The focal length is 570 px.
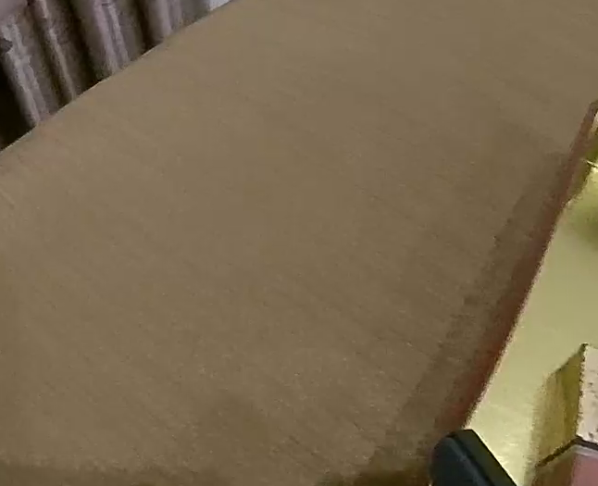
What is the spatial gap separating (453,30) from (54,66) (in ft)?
1.769

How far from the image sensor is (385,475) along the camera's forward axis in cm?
17.4

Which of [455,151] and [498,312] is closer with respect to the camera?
[498,312]

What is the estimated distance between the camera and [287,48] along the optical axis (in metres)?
0.319

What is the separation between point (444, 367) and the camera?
0.653ft

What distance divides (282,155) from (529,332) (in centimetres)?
13.5

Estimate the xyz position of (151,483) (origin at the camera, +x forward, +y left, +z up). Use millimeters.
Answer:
(168, 46, -79)

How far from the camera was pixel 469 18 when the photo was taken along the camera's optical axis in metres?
0.348

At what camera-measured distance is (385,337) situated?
0.206 metres

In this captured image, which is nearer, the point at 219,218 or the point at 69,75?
the point at 219,218

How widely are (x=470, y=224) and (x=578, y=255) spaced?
51mm

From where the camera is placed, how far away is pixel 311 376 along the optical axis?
0.195 meters

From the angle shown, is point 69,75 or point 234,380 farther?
point 69,75

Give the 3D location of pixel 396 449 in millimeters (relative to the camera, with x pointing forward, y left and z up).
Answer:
(180, -34, -68)

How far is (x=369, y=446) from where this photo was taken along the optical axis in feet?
0.590

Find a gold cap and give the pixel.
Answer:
[597, 424]

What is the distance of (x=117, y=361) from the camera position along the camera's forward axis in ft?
0.638

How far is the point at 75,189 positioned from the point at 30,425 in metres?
0.116
